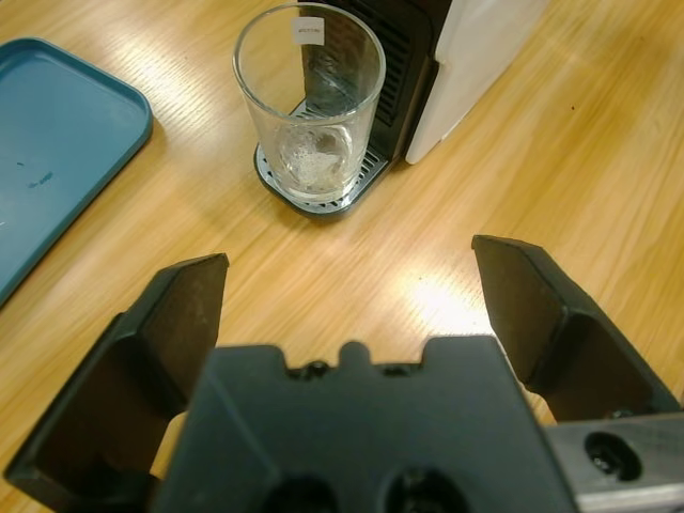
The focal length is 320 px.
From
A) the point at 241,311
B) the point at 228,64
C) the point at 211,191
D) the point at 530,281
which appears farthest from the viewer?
the point at 228,64

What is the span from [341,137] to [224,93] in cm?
17.3

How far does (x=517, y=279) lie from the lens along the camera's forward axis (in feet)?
0.30

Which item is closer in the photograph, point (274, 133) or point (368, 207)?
point (274, 133)

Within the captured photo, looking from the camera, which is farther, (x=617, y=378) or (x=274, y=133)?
(x=274, y=133)

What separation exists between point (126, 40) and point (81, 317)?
0.25 meters

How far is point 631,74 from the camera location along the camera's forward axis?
1.047ft

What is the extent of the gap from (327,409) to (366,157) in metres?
0.22

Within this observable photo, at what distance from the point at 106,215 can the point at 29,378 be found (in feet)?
0.39

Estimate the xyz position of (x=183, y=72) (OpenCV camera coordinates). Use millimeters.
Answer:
(-143, -177, 272)

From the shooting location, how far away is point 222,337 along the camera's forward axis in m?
0.22

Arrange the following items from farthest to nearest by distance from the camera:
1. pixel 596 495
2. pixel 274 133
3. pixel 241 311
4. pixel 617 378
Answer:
1. pixel 241 311
2. pixel 274 133
3. pixel 617 378
4. pixel 596 495

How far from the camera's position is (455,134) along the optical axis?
279 mm

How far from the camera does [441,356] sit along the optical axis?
0.180 feet

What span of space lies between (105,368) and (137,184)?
0.23 meters

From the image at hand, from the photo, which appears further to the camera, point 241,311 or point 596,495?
point 241,311

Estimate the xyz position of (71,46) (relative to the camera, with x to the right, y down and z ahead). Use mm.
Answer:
(-248, -205, 271)

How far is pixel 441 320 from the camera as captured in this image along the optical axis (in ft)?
0.77

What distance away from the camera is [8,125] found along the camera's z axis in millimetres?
242

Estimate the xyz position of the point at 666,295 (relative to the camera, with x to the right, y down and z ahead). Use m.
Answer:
(0.260, 0.015, 0.255)

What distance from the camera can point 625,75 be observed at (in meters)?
0.32

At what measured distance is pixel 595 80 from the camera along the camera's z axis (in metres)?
0.31

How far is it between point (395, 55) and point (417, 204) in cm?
11.2
